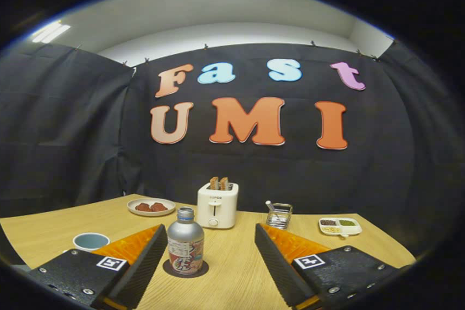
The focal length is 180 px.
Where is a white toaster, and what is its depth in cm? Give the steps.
Pixel: (217, 206)
Edges: (197, 201), (236, 205)
Apparent span = √((236 - 197)² + (205 - 201)²) = 39 px
Real span ≈ 13.0 cm
Distance from the camera = focal length × real span / apparent span = 180 × 13.0 / 39 = 60.0 cm
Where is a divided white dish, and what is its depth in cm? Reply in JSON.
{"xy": [340, 226], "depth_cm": 47.5}
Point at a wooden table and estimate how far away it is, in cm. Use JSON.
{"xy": [233, 289], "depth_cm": 25.5}
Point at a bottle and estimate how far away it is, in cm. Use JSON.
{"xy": [185, 248], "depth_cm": 26.7}
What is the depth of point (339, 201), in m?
0.677
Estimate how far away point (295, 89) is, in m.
0.730
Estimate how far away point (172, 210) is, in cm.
73.7
